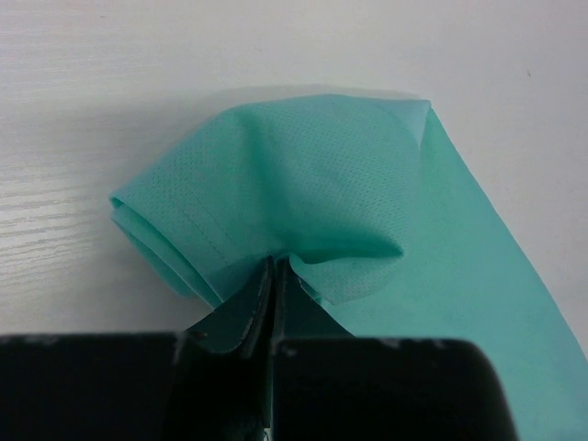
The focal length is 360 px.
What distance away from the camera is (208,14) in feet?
0.455

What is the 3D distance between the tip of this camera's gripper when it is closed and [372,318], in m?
0.056

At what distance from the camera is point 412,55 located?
183 millimetres

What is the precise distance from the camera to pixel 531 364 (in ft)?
0.772

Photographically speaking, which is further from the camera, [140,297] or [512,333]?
[512,333]

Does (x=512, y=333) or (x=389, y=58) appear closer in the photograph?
(x=389, y=58)

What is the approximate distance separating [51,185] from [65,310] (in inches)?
1.73

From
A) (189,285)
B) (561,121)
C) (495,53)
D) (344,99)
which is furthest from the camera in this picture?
(561,121)

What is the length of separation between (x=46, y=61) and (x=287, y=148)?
0.085 metres

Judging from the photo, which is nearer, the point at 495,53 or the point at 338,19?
the point at 338,19

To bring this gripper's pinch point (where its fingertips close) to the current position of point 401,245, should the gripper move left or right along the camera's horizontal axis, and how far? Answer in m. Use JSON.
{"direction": "right", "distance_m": 0.051}

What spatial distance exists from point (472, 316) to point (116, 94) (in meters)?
0.209

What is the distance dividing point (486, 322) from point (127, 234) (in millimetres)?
201

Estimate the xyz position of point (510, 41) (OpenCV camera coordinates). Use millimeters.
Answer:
(130, -109, 213)

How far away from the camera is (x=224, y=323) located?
0.268 feet

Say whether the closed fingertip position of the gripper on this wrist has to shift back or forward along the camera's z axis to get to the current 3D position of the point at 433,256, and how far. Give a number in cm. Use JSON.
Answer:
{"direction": "forward", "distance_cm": 3.9}

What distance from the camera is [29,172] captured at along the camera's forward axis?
0.118 metres

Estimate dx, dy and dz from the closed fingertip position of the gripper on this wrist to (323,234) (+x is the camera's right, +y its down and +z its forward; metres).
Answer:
(0.018, -0.013, -0.004)

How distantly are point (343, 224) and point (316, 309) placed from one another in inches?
2.27

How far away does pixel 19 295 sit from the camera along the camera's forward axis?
12.0cm

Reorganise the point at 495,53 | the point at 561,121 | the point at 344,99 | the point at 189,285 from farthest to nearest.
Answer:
the point at 561,121 > the point at 495,53 > the point at 344,99 > the point at 189,285

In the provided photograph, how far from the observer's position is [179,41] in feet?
0.443

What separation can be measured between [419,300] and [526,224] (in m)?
0.107

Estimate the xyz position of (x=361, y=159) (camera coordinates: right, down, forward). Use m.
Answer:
(0.028, -0.026, 0.144)

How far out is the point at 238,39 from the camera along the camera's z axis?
0.144 metres

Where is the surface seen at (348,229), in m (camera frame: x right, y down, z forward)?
(0.023, 0.002, 0.145)

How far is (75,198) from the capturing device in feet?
0.408
